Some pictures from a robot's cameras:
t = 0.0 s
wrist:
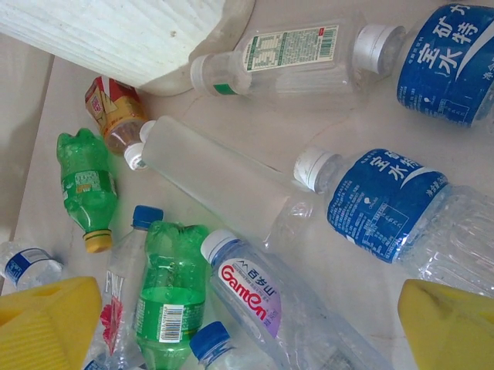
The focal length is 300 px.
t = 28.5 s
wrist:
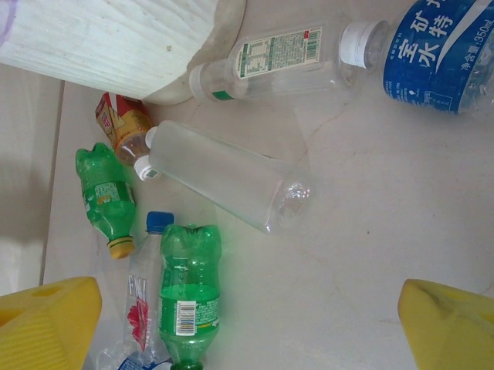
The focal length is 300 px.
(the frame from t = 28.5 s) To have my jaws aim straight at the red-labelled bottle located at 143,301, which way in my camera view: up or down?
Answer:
down
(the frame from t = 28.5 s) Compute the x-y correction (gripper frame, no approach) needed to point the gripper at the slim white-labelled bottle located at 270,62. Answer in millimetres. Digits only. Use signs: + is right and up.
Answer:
(16, 52)
